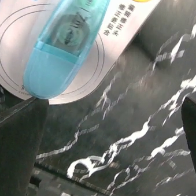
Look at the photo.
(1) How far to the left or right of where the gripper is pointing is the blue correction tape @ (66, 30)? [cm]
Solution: left by 2.2
